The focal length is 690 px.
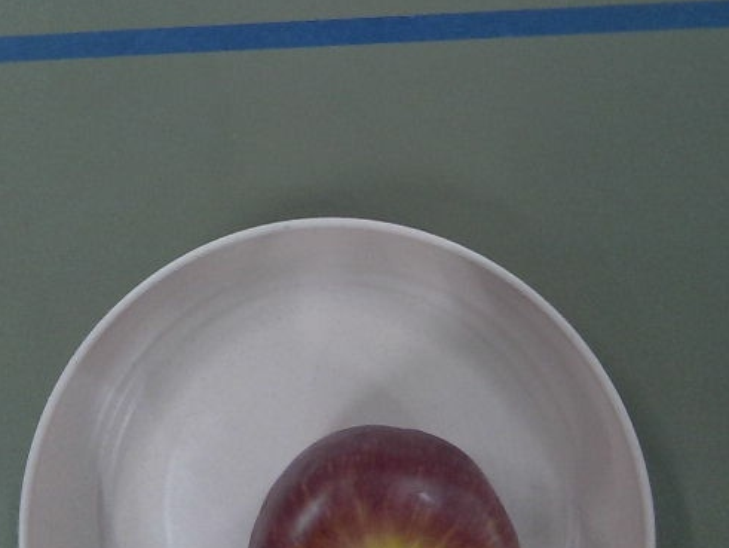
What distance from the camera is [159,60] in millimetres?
249

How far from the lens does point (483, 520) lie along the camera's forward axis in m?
0.180

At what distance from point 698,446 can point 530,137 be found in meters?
0.122

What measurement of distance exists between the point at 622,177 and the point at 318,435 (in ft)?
0.462

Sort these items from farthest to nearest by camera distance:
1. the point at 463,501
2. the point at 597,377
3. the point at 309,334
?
the point at 309,334
the point at 597,377
the point at 463,501

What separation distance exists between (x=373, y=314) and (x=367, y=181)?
0.157 feet

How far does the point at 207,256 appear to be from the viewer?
0.222m

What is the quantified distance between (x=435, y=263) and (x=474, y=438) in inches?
2.48

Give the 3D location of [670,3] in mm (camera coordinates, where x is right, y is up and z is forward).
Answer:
(110, 97, 250)

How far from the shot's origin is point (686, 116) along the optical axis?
0.817 ft

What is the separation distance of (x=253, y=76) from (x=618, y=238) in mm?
143

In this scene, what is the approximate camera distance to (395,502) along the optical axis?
0.175m

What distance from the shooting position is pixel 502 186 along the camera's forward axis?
249 mm

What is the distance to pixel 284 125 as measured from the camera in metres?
0.249

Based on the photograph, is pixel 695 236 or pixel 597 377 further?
pixel 695 236

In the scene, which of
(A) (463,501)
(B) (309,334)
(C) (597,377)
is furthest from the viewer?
(B) (309,334)

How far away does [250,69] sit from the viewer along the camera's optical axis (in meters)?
0.249

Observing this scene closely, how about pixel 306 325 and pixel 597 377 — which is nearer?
pixel 597 377

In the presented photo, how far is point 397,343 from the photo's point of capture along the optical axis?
0.794 feet

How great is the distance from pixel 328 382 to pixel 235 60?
0.122 metres

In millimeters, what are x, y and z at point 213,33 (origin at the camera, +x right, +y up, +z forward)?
(-56, 89, 250)

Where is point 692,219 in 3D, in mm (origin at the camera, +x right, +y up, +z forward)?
(115, 19, 248)
